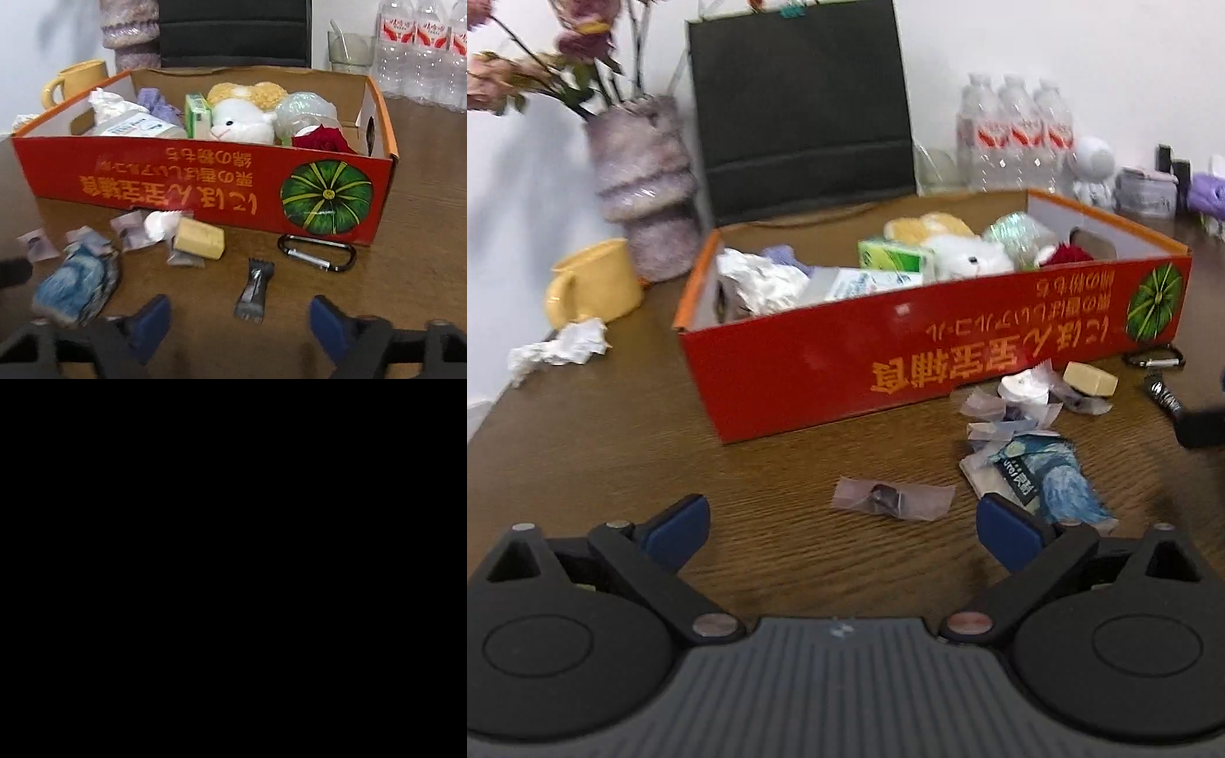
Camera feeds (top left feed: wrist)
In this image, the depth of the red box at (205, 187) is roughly 23.2 centimeters.
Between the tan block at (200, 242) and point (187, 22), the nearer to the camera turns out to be the tan block at (200, 242).
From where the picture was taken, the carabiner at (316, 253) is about 21.9 centimeters away.
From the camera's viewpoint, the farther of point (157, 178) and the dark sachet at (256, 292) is point (157, 178).
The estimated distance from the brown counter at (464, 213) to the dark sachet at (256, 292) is 21.1 centimeters.
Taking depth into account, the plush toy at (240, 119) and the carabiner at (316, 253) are 15.1 centimeters apart.
